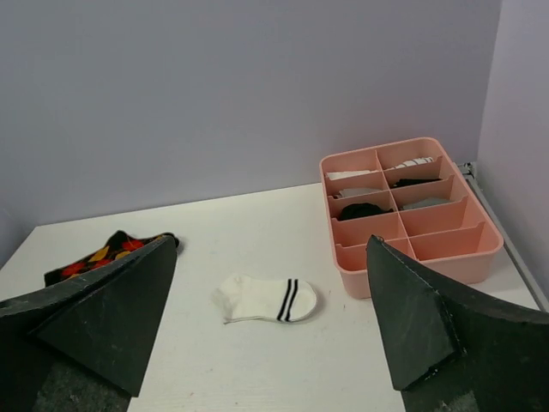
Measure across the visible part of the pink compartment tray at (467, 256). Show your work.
True size ~ 24.0 cm
Edge pixels: (330, 229), (480, 205)
Size in pixels = sqrt((480 - 330)**2 + (229 - 205)**2) = 152 px
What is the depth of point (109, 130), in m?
0.720
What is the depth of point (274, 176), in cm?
78.0
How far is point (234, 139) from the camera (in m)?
0.721
